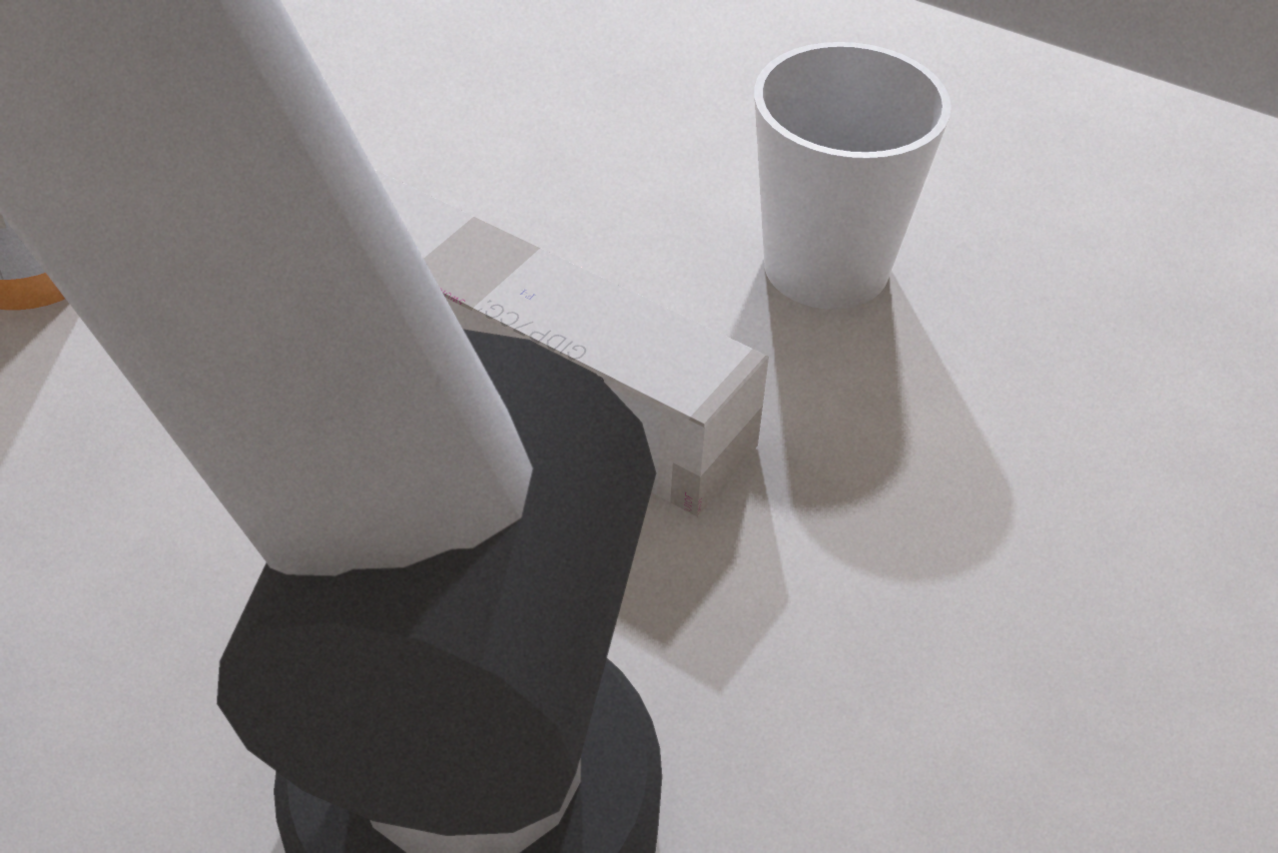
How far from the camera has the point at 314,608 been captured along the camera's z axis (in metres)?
0.304

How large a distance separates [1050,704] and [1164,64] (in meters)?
0.300

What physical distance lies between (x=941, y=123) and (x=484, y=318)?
0.562 feet

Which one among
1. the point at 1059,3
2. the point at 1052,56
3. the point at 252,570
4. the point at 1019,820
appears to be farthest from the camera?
the point at 1052,56

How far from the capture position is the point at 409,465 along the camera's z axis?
0.297 m

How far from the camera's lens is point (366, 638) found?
300 millimetres

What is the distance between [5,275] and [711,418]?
267mm

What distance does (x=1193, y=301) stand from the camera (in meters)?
0.596

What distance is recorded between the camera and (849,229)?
55.1 cm

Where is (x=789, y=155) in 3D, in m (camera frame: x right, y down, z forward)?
(0.052, -0.093, 0.534)

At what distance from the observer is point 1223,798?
1.473 ft

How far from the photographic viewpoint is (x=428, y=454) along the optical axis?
299 millimetres

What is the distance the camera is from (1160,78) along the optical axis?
0.210 meters

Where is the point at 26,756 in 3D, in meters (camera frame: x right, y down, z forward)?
(-0.176, 0.095, 0.448)

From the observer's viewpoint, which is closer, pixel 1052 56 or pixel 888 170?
pixel 888 170

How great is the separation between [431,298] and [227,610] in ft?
0.725

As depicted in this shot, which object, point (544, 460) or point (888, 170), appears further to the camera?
point (888, 170)

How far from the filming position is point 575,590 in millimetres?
326

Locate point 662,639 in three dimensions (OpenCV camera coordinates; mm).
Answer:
(7, 66, 482)

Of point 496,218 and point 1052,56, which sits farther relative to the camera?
point 1052,56

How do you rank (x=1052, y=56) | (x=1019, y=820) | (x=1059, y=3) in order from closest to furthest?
(x=1059, y=3), (x=1019, y=820), (x=1052, y=56)

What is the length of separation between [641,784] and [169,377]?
187 millimetres

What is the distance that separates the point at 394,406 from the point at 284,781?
15.8 centimetres
